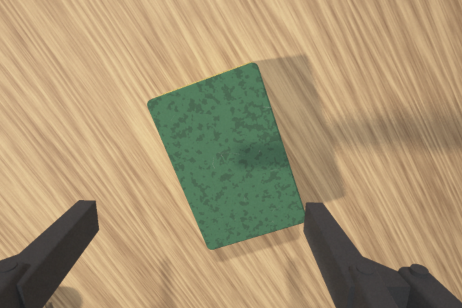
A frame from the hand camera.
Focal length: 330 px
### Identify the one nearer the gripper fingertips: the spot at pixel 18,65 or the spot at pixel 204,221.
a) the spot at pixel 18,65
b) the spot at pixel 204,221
b) the spot at pixel 204,221

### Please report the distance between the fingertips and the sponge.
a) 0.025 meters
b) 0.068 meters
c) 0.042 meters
b) 0.068 meters

